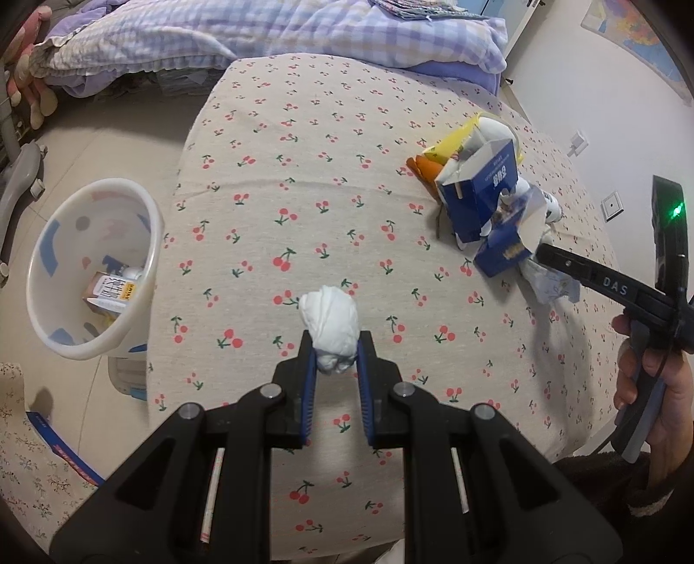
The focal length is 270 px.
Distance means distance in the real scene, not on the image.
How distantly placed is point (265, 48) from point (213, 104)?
253 mm

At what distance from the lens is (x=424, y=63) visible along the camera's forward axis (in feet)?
1.129

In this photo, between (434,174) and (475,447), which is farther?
(434,174)

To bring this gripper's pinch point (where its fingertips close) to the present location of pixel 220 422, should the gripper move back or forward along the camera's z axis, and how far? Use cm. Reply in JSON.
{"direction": "back", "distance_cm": 6.4}

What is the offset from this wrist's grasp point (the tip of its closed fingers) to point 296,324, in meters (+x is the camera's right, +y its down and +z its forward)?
(-0.026, -0.002, 0.038)

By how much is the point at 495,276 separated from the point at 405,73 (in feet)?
1.208

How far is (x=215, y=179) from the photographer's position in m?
0.209

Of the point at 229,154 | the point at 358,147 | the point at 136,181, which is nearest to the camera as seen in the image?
the point at 229,154

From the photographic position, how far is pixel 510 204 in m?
0.195

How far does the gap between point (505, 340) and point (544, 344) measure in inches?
2.47

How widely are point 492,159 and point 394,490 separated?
0.256m

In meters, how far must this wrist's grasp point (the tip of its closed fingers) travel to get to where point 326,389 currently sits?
0.044

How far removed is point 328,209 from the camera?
0.208 metres

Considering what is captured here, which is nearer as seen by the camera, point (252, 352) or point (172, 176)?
point (252, 352)

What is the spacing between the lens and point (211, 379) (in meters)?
0.147

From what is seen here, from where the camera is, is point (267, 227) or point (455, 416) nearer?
point (455, 416)

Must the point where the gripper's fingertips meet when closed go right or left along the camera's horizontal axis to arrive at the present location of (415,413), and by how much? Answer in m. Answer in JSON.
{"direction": "right", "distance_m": 0.023}

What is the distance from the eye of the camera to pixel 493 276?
8.49 inches

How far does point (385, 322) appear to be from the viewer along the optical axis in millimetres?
179

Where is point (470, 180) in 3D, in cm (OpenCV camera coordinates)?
(9.8, -6.8, 17.0)

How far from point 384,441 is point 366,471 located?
10.7cm

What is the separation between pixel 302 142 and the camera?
0.766 feet

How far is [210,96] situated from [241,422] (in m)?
0.373

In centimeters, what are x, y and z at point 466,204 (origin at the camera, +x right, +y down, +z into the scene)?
(10.1, -5.4, 18.5)

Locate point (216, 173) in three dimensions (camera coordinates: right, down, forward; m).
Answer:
(-0.108, -0.090, 0.212)

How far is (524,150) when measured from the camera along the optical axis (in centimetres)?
34.8

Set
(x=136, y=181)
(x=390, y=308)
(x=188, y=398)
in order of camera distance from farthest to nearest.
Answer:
(x=136, y=181), (x=390, y=308), (x=188, y=398)
